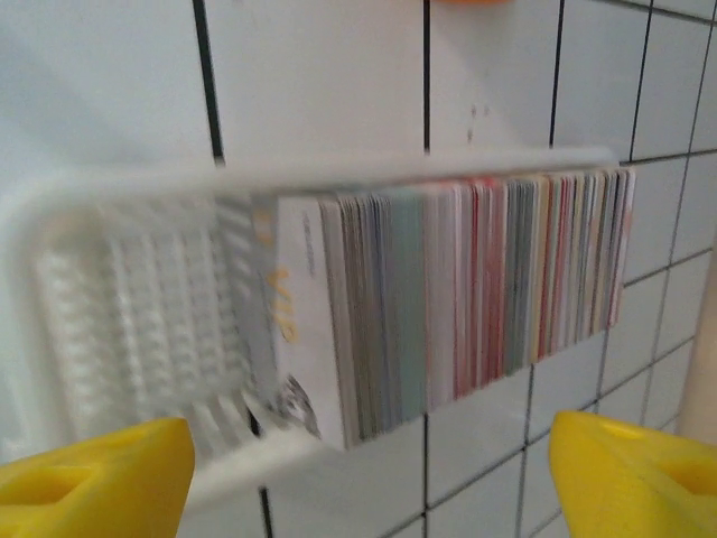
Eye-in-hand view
- Tell me: the surface at column 632, row 451 or the surface at column 279, row 465, which is nearer the camera?
- the surface at column 632, row 451
- closest to cam between the surface at column 127, row 458 and the surface at column 383, row 489?
- the surface at column 127, row 458
- the depth at the surface at column 642, row 430? [cm]
- 7.6 cm
- What's the distance to the surface at column 389, row 407 from the camera position? [cm]
- 15.2 cm
- distance camera the surface at column 558, row 409
[cm]
- 34.4 cm
- Distance, the surface at column 383, row 489 to the surface at column 279, row 465? [cm]
- 9.4 cm
- How far off is the surface at column 558, row 409 from the surface at column 389, row 407? [cm]
- 24.8 cm
- If you stretched a string from the surface at column 127, row 458 straight to the surface at column 632, row 451, how long would it be? [cm]
- 8.2 cm
